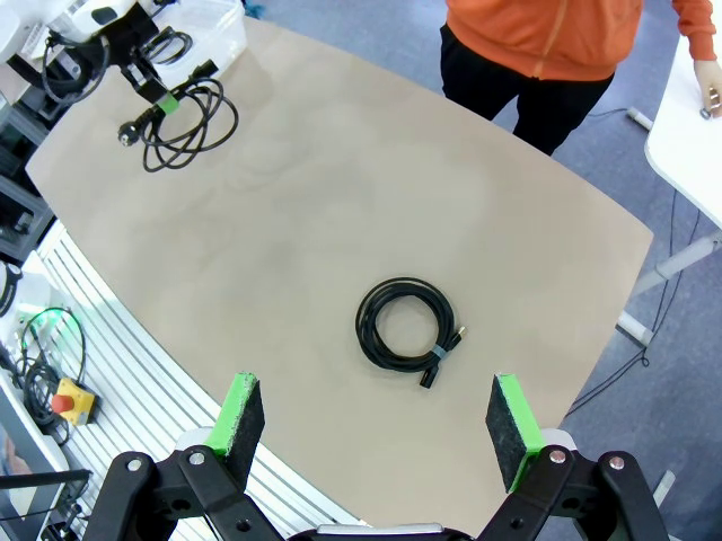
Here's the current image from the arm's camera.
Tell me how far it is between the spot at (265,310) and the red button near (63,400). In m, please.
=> 0.489 metres or so.
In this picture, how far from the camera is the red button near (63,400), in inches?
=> About 24.6 inches.
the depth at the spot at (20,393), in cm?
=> Its depth is about 70.9 centimetres.
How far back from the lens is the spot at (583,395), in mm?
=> Its depth is about 1296 millimetres.
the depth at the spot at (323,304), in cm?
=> Somewhere near 56.4 centimetres.
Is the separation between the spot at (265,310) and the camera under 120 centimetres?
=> Yes
